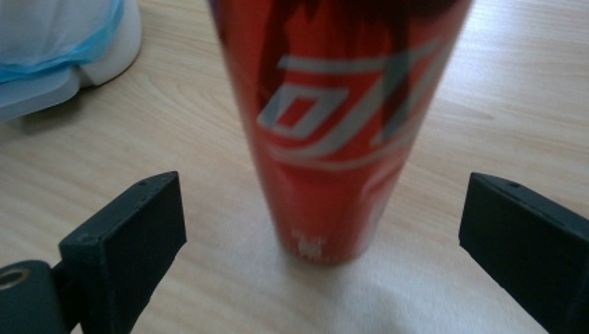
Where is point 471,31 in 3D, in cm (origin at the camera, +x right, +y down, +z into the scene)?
(15.3, -11.7, 25.9)

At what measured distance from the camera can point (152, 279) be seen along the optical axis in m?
0.074

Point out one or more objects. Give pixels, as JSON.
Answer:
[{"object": "red can", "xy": [334, 118]}]

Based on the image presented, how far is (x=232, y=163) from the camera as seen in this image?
195 millimetres

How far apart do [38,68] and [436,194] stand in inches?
10.59

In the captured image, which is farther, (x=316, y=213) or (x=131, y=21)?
(x=131, y=21)

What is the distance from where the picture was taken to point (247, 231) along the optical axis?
168 millimetres

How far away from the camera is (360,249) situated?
15.2 centimetres

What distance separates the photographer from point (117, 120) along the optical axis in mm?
222

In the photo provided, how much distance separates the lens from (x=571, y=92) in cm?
21.3

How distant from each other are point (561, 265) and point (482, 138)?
153 mm

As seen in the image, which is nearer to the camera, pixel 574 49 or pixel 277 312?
pixel 277 312

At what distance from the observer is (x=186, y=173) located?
19.2 centimetres

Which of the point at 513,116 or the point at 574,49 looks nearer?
the point at 513,116

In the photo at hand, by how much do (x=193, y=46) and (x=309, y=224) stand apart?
0.716 ft

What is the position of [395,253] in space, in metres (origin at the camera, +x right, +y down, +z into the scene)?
(0.053, 0.045, 0.157)

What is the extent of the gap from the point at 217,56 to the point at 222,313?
20.3cm

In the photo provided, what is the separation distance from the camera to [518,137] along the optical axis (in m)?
0.195
